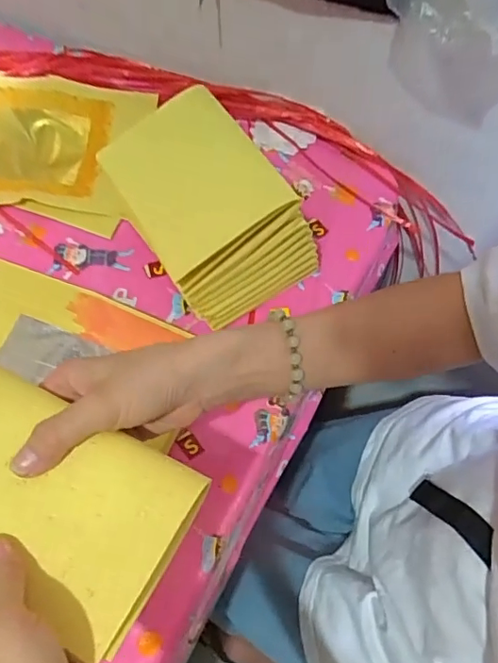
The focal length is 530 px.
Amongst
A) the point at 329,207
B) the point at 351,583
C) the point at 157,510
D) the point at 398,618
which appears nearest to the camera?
the point at 157,510

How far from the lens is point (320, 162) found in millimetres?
575

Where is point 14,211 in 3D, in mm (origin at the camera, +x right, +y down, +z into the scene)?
(-235, -117, 549)

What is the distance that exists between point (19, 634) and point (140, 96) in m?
0.548

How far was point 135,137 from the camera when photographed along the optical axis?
488 mm

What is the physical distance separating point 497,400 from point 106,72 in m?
0.553

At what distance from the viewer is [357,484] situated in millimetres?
589

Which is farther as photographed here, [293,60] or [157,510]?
[293,60]

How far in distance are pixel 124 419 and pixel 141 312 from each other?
193 mm

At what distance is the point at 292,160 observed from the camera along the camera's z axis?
1.887 ft

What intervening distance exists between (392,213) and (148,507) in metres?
0.392

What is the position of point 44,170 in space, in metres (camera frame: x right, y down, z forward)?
(-0.211, -0.163, 0.571)

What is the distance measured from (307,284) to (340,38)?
22.7 centimetres

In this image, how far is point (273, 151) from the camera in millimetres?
579

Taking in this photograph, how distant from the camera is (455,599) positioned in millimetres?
392

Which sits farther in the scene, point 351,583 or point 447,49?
point 351,583

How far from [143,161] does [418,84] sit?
0.252 meters

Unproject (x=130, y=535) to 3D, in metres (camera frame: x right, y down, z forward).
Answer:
(-0.062, 0.108, 0.270)

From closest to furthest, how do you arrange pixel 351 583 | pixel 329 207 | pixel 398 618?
pixel 398 618
pixel 351 583
pixel 329 207

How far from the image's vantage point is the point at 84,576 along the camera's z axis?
259mm

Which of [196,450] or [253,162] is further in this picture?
[253,162]

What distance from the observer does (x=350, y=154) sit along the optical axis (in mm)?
576

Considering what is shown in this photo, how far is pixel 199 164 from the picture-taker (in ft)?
1.668
